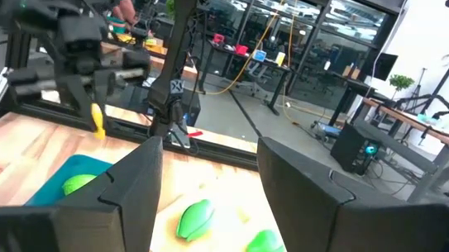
Q: in gripper frame, up/down to the tupperware at x=65, y=179? In millimetres, please. Use signs: + is up.
A: -210
Q: How far away does the tupperware at x=65, y=179 sit from the point where this was shot? In millimetres, please.
A: 428
Q: how far do the fingers have to go forward to get to the banana at x=97, y=115
In millimetres, please.
A: 219
Q: How far left or right of the fingertips is the banana at x=97, y=115? In millimetres, please. Positive means right.
A: -130
Q: Can you see if the tupperware at x=65, y=179 is left of the fingertips?
A: Yes
